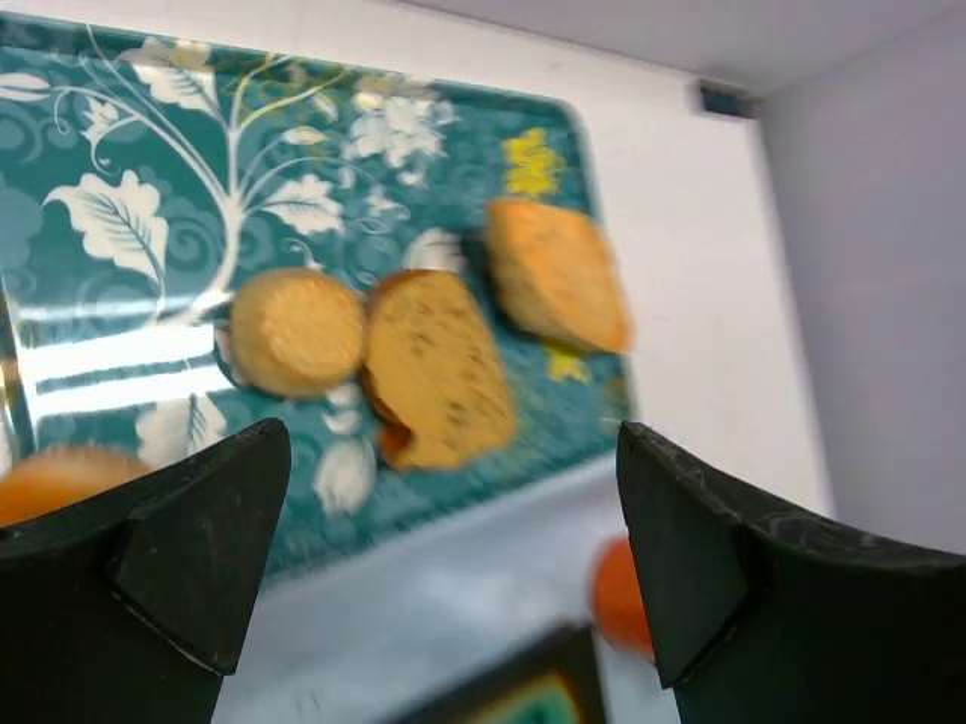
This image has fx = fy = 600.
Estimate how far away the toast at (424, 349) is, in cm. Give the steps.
Physical span ~ 11.2 cm
Edge pixels: (403, 273), (458, 466)
Span in pixels = sqrt((458 - 403)**2 + (466 - 273)**2) = 201 px
Distance = focal length * physical span / span in pixels = 600 * 11.2 / 201 = 33.4 cm
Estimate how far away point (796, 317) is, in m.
0.68
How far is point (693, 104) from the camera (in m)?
0.58
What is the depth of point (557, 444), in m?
0.42
